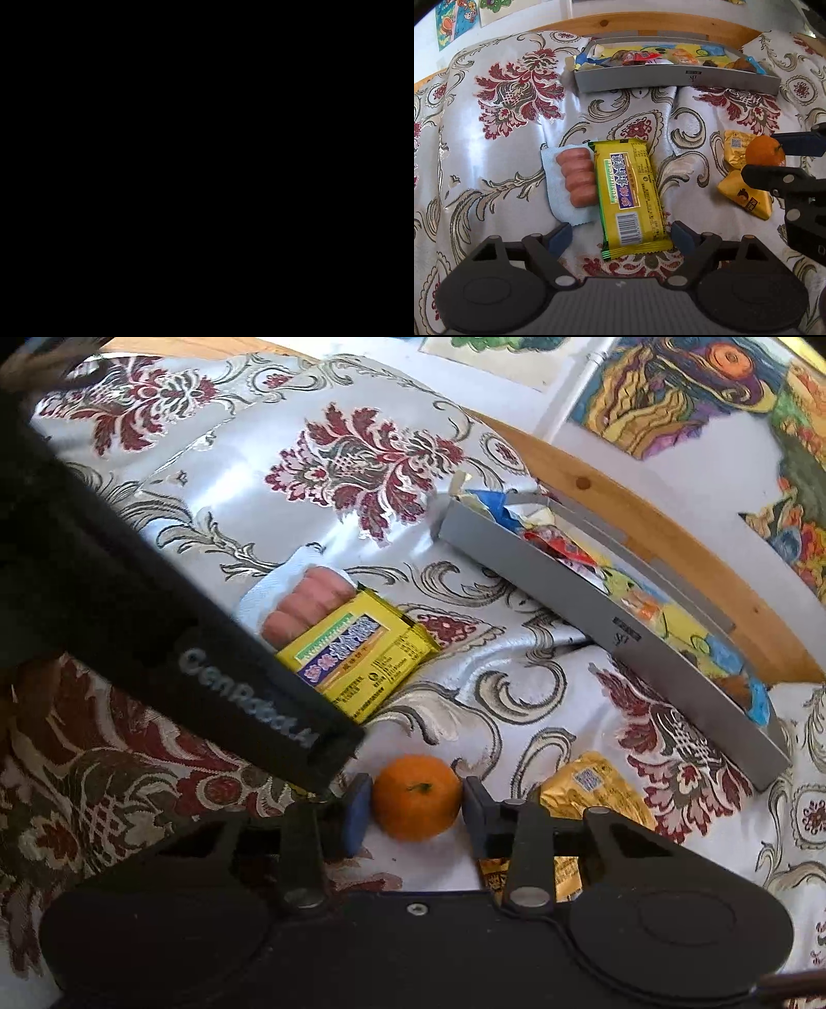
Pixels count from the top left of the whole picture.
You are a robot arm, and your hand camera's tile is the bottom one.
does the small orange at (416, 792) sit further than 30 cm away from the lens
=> Nope
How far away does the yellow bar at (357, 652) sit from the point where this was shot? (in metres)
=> 0.187 m
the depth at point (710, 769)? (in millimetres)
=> 197 mm
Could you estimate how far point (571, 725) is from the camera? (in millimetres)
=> 204 mm
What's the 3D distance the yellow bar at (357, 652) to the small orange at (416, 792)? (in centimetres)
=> 8.1 cm
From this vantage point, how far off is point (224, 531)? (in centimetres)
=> 21.7 cm
